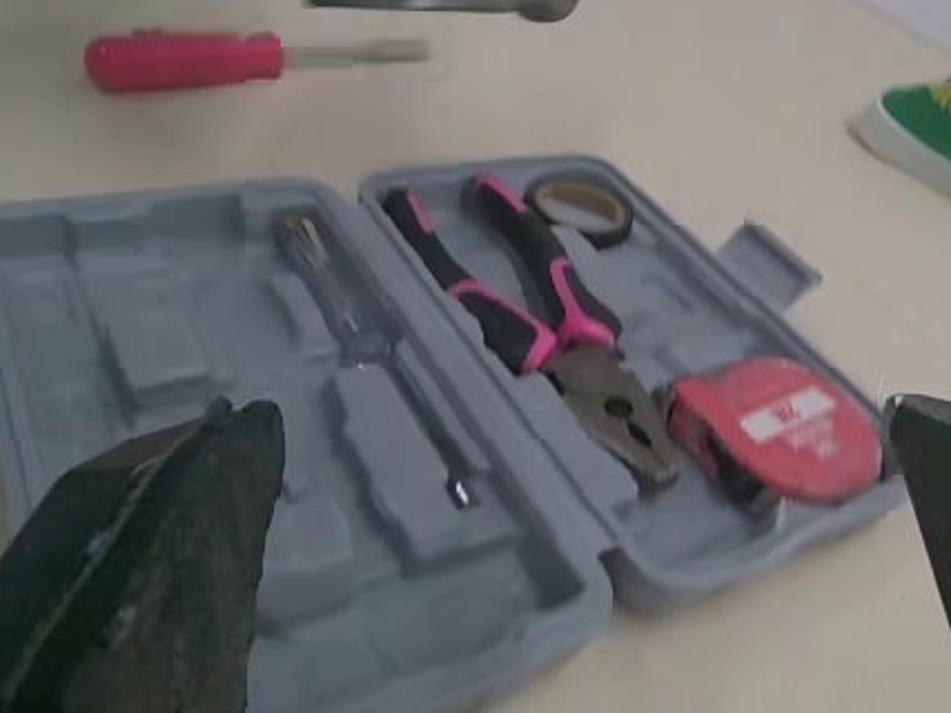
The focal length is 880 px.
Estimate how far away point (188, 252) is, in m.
0.281
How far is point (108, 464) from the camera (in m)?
0.074
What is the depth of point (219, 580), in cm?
7.8
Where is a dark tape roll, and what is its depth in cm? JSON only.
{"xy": [586, 192], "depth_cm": 35.9}
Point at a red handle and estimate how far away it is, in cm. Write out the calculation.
Location: (152, 59)
Edge pixels: (85, 66), (281, 51)
Size in pixels = sqrt((281 - 85)^2 + (66 - 51)^2) = 197 px
Physical size: about 8.4 cm
Distance = focal length * physical size / size in pixels = 880 * 8.4 / 197 = 37.5 cm
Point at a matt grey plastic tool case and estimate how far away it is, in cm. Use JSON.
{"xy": [121, 308], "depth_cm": 24.8}
